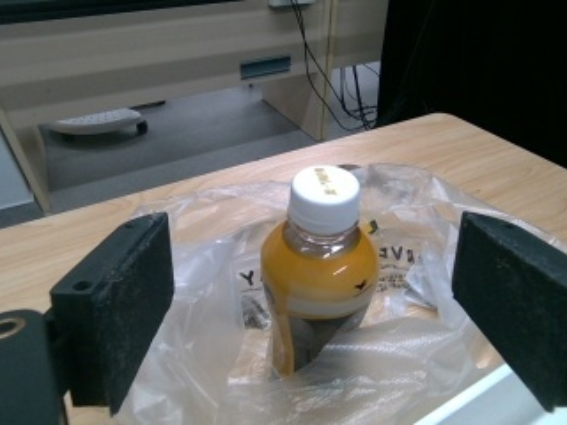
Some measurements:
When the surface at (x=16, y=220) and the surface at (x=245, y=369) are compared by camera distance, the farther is the surface at (x=16, y=220).
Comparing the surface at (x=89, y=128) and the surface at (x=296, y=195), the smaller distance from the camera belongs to the surface at (x=296, y=195).
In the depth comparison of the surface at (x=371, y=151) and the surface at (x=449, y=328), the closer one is the surface at (x=449, y=328).
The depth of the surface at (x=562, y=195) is 446 mm.
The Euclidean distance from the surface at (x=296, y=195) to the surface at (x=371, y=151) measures 385 mm.
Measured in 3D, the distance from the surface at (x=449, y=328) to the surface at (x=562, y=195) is 365 mm.
